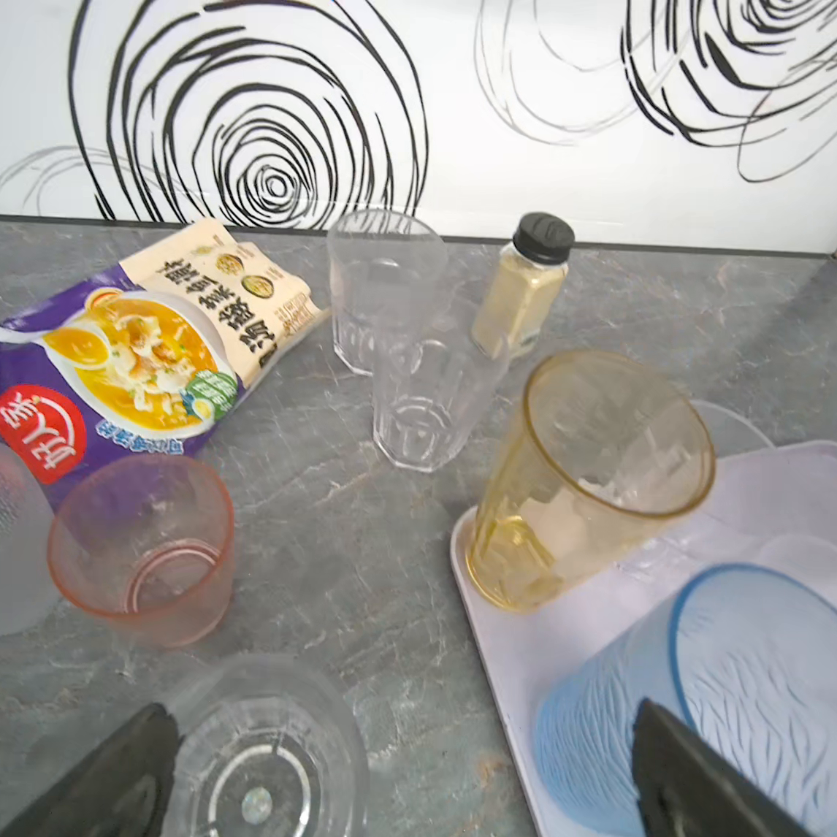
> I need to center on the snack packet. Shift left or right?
left
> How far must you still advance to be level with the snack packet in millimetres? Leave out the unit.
258
